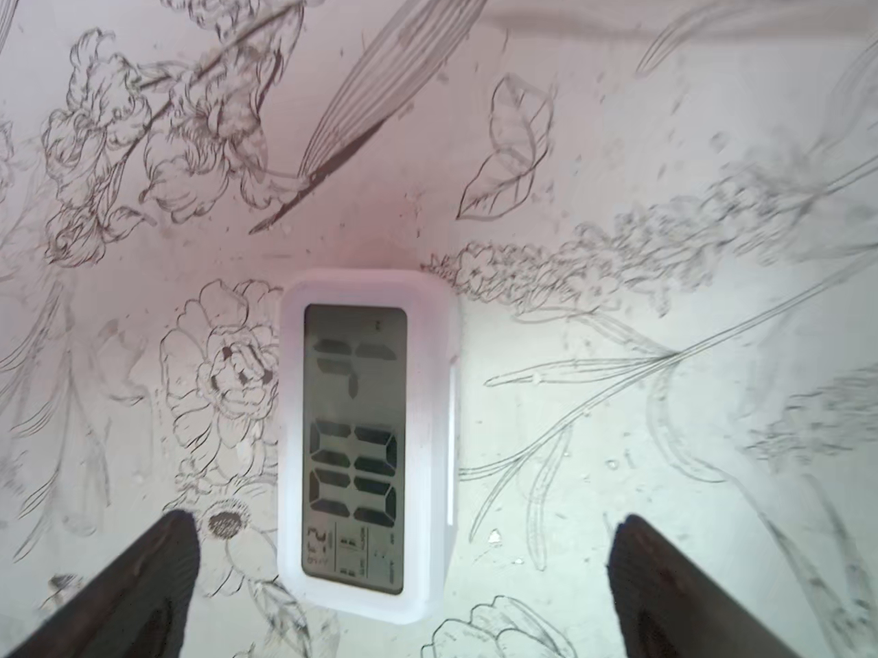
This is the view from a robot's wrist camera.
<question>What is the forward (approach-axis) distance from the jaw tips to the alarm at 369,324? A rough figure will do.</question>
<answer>10 cm</answer>
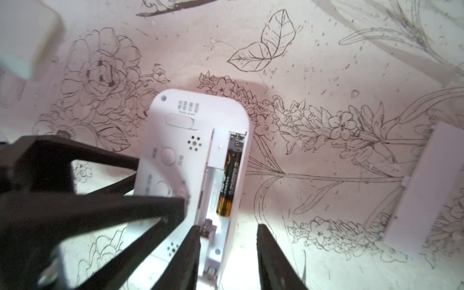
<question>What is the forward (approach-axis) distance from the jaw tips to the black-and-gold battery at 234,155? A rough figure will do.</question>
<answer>3 cm</answer>
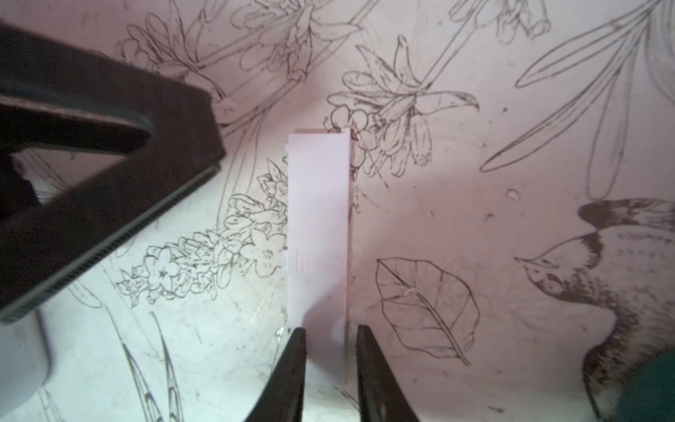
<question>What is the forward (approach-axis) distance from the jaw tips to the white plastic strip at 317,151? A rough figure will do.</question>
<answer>3 cm</answer>
